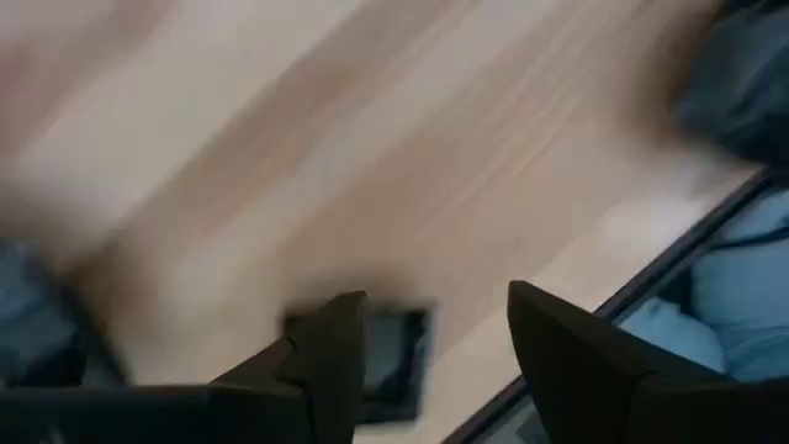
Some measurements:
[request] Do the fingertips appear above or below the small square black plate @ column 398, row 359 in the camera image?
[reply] Above.
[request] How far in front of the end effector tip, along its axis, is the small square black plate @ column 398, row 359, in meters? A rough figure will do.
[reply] 0.05m.
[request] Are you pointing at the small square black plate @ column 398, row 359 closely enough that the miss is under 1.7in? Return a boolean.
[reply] False
